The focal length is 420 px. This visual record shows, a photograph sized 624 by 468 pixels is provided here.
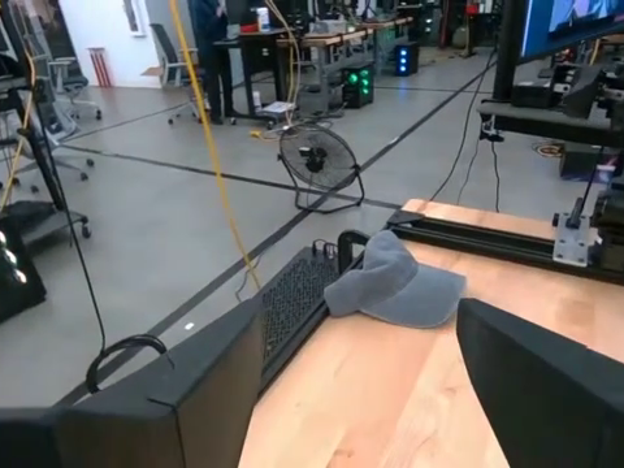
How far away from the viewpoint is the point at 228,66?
4.57 meters

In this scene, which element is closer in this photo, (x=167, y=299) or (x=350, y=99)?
(x=167, y=299)

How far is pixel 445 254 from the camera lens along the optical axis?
75.8cm

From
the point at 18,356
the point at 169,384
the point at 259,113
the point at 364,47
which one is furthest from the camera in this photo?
the point at 364,47

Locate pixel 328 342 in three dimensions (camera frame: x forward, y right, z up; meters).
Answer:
(0.587, 0.023, -0.152)

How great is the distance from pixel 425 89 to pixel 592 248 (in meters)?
5.43

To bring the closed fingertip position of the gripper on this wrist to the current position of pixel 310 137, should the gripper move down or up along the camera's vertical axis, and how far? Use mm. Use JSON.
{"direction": "up", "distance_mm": 649}

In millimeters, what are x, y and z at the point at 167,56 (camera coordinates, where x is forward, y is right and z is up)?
(5245, -1802, 2205)

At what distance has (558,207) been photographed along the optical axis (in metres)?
2.67

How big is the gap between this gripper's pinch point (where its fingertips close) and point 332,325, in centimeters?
51.9

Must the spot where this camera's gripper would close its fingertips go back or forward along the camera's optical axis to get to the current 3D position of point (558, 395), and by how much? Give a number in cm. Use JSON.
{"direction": "back", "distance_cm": 4.2}

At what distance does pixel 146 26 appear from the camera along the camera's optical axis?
5635 mm

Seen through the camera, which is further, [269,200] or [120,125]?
[120,125]

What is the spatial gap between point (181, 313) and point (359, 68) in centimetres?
400.3

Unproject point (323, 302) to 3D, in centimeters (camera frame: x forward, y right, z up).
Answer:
(63.2, 1.7, -10.2)

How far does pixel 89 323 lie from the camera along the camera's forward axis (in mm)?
2021

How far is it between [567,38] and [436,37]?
234.25 inches

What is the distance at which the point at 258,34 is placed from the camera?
417.4 centimetres

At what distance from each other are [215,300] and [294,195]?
4.001ft

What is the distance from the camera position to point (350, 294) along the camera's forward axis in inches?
24.23

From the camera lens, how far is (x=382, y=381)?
20.56 inches

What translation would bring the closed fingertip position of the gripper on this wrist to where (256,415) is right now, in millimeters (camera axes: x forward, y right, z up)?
(381, -76, -192)

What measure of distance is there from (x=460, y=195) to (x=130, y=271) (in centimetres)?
218.4

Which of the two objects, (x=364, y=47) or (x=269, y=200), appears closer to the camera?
(x=269, y=200)

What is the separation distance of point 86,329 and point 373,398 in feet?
6.20

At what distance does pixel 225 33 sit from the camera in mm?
4358

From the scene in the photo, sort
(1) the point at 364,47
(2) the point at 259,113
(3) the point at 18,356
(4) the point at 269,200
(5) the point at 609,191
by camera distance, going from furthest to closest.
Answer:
1. (1) the point at 364,47
2. (2) the point at 259,113
3. (4) the point at 269,200
4. (3) the point at 18,356
5. (5) the point at 609,191
